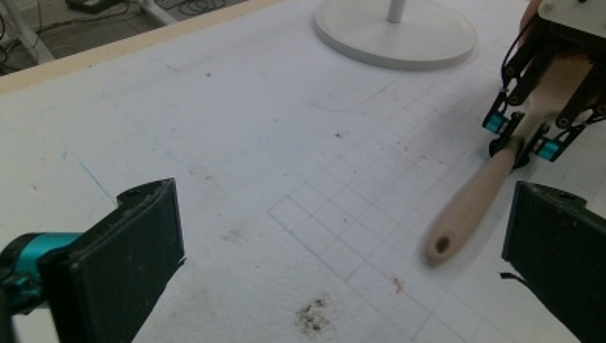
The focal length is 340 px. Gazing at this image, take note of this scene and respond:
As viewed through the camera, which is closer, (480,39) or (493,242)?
(493,242)

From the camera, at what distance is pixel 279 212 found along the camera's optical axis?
237 millimetres

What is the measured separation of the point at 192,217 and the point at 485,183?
21.1 centimetres

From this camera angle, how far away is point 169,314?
185 mm

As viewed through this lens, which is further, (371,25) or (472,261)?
(371,25)

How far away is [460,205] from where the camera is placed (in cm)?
23.5

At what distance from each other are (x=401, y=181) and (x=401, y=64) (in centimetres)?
17.1

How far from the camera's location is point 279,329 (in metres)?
0.183

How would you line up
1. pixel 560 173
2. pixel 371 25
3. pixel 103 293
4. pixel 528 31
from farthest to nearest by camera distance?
pixel 371 25 > pixel 560 173 > pixel 528 31 > pixel 103 293

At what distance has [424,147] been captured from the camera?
29.2cm

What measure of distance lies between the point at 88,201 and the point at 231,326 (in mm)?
136

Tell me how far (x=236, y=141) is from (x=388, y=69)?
0.657 feet

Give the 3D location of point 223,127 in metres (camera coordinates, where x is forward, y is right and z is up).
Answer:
(0.296, -0.069, 0.039)

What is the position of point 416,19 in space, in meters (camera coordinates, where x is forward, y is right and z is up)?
(0.448, 0.152, 0.202)

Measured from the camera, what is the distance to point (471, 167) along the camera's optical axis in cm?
27.8

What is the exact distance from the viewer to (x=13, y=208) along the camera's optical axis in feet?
0.747

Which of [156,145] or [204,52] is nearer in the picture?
[156,145]

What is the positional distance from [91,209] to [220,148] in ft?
0.328

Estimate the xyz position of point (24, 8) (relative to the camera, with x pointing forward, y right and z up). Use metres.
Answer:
(1.839, -1.495, 0.874)

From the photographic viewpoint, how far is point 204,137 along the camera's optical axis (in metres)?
0.285

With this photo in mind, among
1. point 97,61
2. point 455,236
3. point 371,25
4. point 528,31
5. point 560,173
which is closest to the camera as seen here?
point 455,236

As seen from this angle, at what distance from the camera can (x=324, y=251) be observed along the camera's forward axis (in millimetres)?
217

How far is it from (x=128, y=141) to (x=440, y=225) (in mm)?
248
